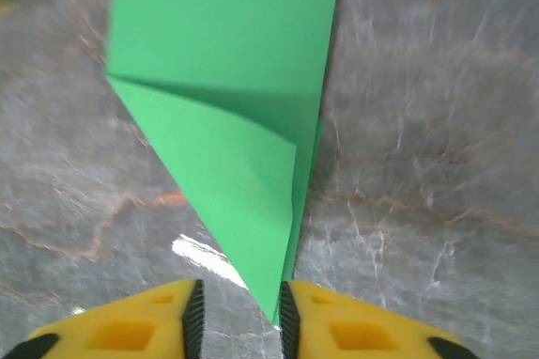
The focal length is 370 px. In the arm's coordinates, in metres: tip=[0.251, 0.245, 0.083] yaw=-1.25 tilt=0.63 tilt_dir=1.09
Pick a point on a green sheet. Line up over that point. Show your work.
Green sheet: at (221, 23)
Going straight down, the gripper lands at: (317, 238)
Gap right in the image ≈ -0.038 m
Gap up in the image ≈ 0.091 m
Image right, in the arm's axes = (cos(yaw), sin(yaw)) = (cos(-1.25), sin(-1.25)) = (0.315, -0.949)
Image up, in the arm's axes = (-sin(yaw), cos(yaw)) = (0.949, 0.315)
Move = gap right × image right + gap up × image up = -0.038 × (0.315, -0.949) + 0.091 × (0.949, 0.315) = (0.074, 0.065) m
Target = tip + move = (0.251, 0.245) + (0.074, 0.065) = (0.325, 0.310) m
Distance to move = √(0.074² + 0.065²) = 0.098 m
Lined up before the move (within 0.02 m)? 0.098 ≥ 0.02, so no
